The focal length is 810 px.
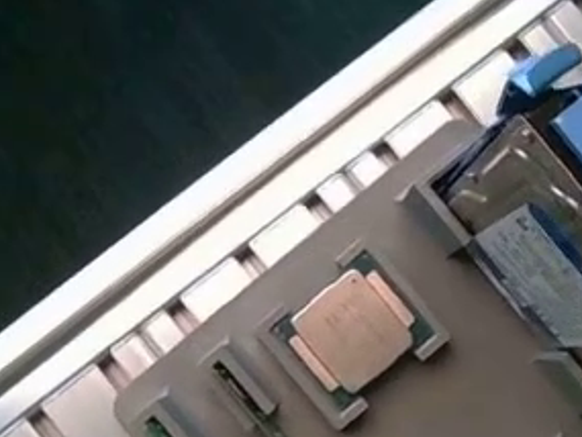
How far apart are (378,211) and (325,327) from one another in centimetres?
6.0

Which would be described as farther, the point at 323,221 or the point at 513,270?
the point at 323,221

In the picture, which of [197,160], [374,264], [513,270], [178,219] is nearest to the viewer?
[513,270]

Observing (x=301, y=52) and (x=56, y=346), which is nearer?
(x=56, y=346)

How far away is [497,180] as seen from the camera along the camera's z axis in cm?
26.1

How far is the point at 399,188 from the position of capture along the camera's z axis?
0.368 metres

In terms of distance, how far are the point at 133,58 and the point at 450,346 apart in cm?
101.2

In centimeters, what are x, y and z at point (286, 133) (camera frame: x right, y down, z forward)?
(-0.1, -3.8, 38.0)

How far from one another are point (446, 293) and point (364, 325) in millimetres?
43

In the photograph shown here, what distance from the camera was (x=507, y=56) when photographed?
0.383m

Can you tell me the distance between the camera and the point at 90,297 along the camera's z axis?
37.1 centimetres

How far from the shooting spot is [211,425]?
0.353m

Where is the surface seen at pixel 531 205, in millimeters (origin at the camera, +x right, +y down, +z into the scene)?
(76, -4, 251)

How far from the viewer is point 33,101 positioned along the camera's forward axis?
4.142 ft

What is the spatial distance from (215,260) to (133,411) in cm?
7.7

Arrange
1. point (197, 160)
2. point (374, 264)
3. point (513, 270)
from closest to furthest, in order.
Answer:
1. point (513, 270)
2. point (374, 264)
3. point (197, 160)

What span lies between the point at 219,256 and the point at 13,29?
1.034m

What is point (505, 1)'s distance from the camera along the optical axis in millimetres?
392

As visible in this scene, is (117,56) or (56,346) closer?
(56,346)

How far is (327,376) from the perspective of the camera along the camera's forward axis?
0.342 m

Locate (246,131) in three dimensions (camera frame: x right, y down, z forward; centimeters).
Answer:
(-6.6, -12.9, 124.8)

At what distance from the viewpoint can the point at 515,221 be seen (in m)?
0.274

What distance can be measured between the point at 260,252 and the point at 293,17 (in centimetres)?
96.2
